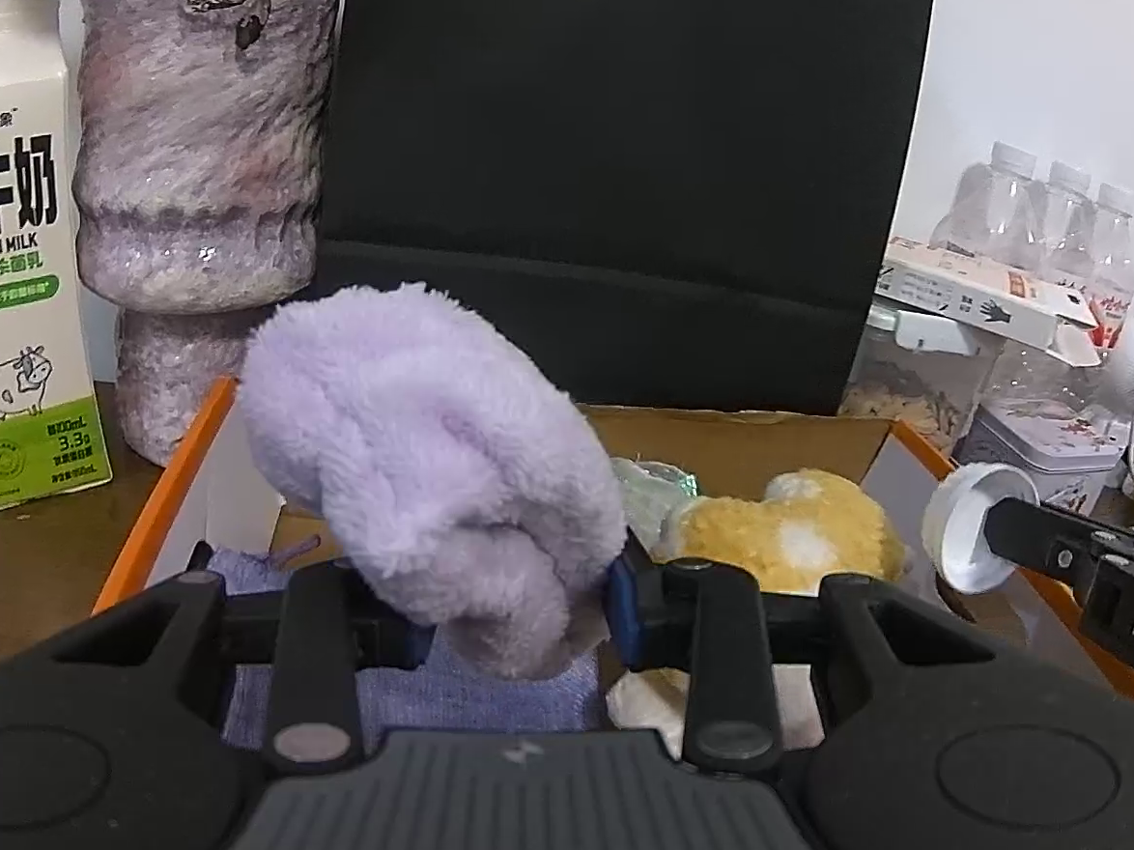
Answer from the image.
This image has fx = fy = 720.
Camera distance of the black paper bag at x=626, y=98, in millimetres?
279 millimetres
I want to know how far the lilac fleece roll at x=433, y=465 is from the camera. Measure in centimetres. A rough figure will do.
9 centimetres
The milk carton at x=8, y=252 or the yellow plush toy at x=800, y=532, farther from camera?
The milk carton
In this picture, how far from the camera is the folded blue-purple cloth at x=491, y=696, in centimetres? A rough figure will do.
22 centimetres
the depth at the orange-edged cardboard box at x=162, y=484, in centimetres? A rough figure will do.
21 centimetres
